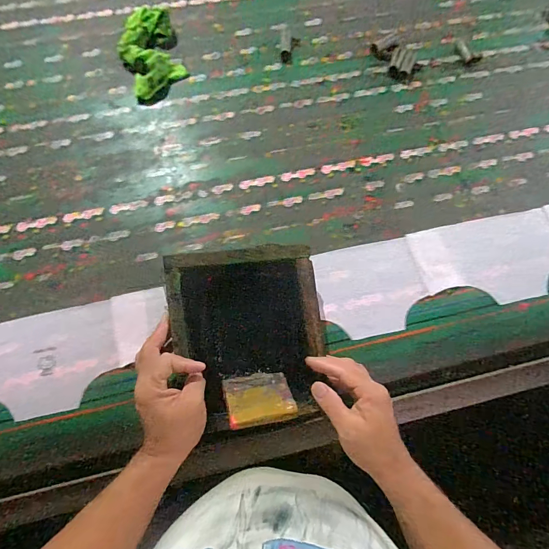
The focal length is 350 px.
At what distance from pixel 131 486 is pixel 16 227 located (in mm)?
472

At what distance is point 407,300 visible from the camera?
1.868 feet

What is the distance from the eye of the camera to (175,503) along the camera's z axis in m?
0.388

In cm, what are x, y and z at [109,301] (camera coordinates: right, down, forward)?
(-25.9, 4.3, 52.9)

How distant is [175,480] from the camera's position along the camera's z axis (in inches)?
15.67

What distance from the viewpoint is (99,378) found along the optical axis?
49.3 centimetres

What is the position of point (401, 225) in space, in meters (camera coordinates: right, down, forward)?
(0.220, -0.083, 0.625)

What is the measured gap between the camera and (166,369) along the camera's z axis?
15.51 inches

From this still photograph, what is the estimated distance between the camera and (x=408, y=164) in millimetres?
674

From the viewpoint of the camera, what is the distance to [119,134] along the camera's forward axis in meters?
0.654

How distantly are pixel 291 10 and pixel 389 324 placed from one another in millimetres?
709

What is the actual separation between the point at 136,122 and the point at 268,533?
0.688m

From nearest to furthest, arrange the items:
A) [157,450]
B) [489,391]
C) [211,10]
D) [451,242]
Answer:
[157,450] → [489,391] → [451,242] → [211,10]

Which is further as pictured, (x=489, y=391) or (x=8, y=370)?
(x=489, y=391)

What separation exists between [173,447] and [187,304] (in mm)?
180

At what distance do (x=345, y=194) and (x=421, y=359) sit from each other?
0.309 m

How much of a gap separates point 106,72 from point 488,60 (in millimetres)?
780

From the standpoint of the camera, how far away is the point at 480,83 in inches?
30.54

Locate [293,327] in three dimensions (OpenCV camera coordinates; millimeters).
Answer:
(26, 79, 499)

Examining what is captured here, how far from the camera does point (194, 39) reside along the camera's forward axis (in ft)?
2.453

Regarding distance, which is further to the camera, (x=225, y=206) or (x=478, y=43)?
(x=478, y=43)

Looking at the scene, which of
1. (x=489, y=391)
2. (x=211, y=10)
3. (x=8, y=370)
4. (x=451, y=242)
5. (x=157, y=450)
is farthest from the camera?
(x=211, y=10)

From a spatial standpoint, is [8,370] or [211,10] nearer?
[8,370]
